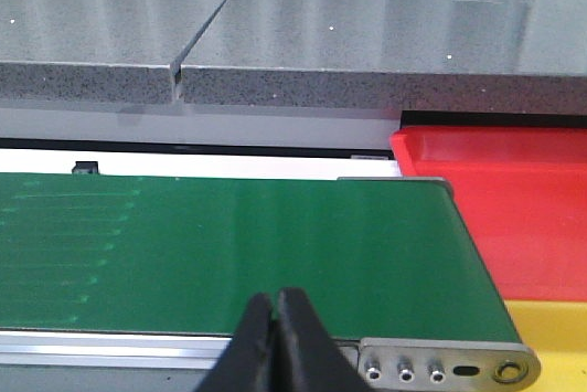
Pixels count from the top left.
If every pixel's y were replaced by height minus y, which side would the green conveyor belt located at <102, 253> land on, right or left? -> left
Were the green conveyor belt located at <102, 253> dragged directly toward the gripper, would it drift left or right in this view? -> right
